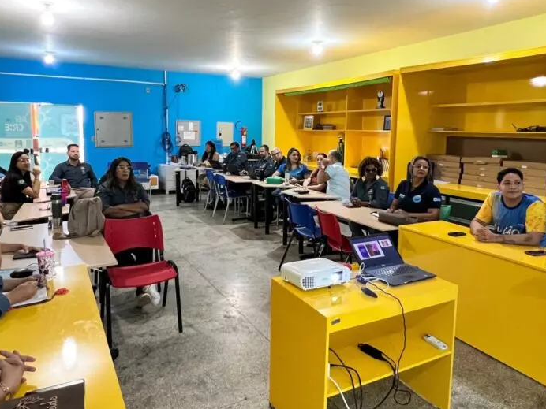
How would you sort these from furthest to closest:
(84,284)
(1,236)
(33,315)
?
(1,236) > (84,284) > (33,315)

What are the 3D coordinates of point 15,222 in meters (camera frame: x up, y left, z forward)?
(-0.15, 2.31, 3.76)

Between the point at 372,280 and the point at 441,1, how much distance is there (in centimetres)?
318

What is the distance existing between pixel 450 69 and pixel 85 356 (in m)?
5.53

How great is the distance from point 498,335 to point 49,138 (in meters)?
8.95

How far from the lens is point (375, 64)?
670 centimetres

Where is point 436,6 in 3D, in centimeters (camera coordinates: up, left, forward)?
(201, -166, 409)

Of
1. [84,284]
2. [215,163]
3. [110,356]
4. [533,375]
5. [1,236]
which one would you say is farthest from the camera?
[215,163]

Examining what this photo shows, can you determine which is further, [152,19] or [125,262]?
[152,19]

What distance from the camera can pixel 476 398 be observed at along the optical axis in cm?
247

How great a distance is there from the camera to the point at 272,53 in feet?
22.0

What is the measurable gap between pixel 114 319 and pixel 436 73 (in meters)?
5.13

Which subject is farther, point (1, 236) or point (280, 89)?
point (280, 89)

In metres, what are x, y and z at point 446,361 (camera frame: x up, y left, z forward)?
(-0.82, -0.92, 2.27)

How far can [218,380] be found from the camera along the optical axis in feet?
8.62

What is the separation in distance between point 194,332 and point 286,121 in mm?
6518

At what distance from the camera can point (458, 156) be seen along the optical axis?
18.7 ft

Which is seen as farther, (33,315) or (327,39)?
(327,39)

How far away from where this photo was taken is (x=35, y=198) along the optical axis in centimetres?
495

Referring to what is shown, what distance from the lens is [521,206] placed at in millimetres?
3054

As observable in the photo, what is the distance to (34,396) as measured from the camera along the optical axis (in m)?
1.26

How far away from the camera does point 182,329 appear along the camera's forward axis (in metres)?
3.25

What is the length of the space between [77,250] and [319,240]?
2532 millimetres
